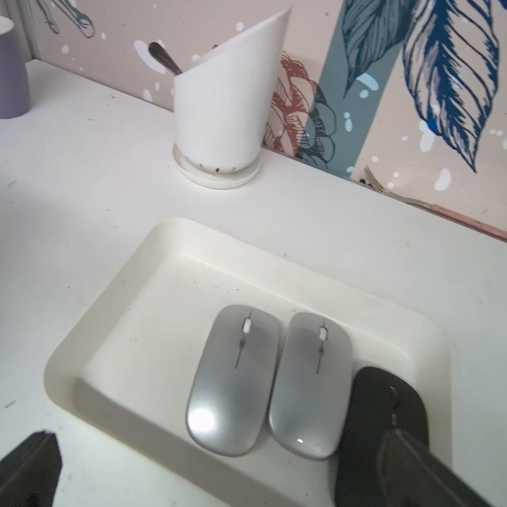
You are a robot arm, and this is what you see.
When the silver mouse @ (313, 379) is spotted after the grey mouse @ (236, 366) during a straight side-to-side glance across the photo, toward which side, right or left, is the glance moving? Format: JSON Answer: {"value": "right"}
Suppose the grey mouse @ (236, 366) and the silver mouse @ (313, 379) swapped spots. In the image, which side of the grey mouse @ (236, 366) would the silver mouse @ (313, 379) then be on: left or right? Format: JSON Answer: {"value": "left"}
